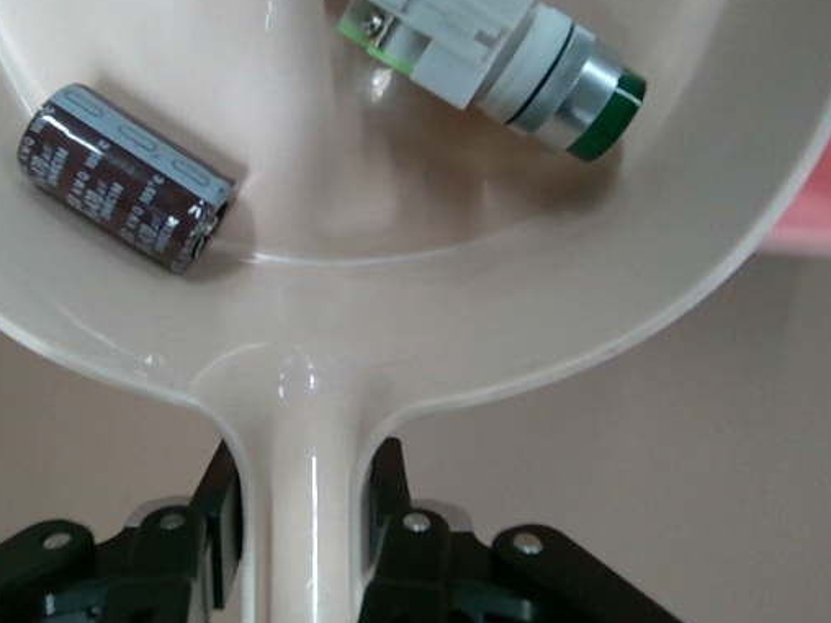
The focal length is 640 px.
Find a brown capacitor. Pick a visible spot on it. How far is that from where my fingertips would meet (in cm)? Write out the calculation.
Where the fingertips would meet: at (308, 496), depth ≈ 16.4 cm
Brown capacitor: at (126, 177), depth ≈ 18.9 cm
Ahead = object depth − fingertip depth = 18.9 − 16.4 = 2.5 cm
Right of the fingertips ≈ -5.6 cm
Down from the fingertips ≈ -8.6 cm
Distance = √(ahead² + right² + down²) = √(2.5² + (-5.6)² + (-8.6)²) = 10.6 cm
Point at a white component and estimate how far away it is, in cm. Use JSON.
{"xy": [473, 26], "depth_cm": 17.7}
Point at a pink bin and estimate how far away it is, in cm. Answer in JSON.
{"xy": [826, 208], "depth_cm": 24.7}
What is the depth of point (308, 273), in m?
0.208
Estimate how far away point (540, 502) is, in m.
0.396
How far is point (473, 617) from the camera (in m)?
0.107
